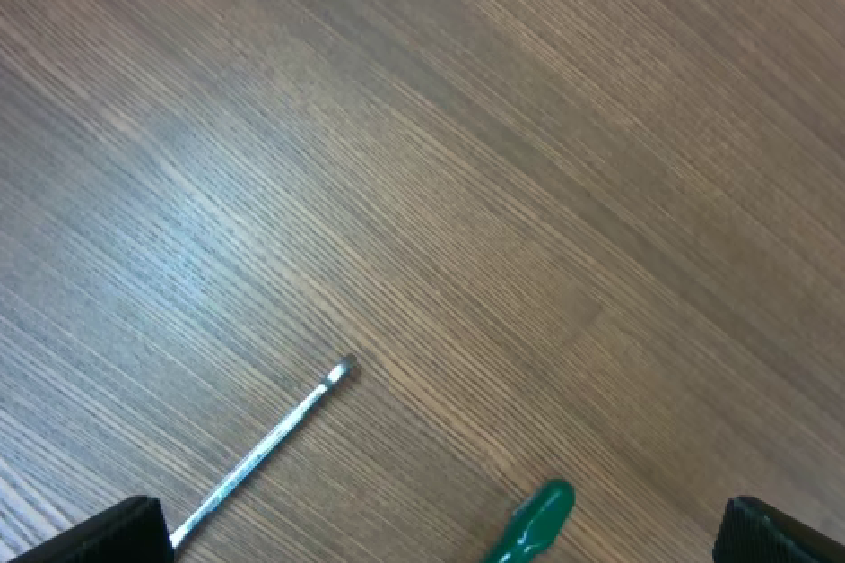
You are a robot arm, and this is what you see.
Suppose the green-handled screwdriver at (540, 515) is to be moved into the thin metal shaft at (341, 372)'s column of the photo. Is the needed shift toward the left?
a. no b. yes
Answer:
b. yes
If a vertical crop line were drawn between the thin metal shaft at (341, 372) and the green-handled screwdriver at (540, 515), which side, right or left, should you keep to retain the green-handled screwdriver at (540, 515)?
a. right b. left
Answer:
a. right
